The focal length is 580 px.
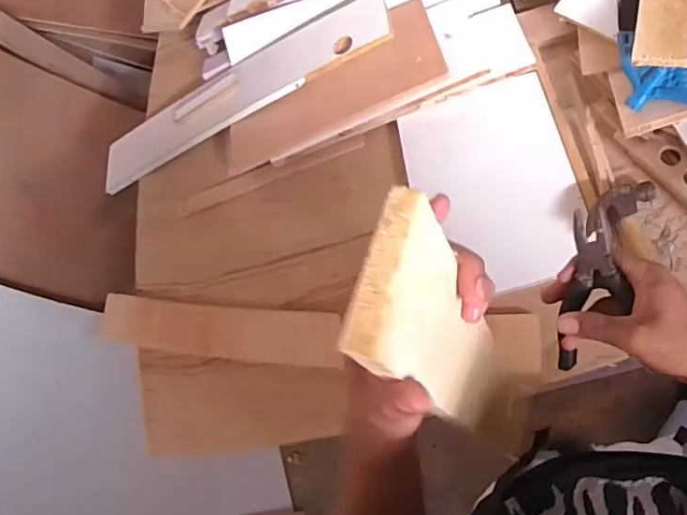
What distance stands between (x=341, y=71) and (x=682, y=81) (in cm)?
52.5

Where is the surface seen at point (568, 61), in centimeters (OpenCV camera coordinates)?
(37.1, -32.7, 86.5)

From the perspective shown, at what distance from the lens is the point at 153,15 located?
44.99 inches

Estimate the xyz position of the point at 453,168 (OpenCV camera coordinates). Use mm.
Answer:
(187, -150, 952)

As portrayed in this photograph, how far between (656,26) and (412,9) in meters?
0.417

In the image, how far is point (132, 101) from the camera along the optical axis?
1630mm

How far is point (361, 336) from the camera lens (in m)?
0.237

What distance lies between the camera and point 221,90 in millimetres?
1005

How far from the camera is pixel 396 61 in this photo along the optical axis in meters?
0.852

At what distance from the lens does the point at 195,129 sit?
1015 millimetres

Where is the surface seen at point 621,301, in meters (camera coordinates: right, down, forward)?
(0.219, 0.041, 0.424)

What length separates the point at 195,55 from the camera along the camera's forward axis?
1.099 m

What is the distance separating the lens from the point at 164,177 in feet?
3.469

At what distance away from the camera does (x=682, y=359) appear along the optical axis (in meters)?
0.375
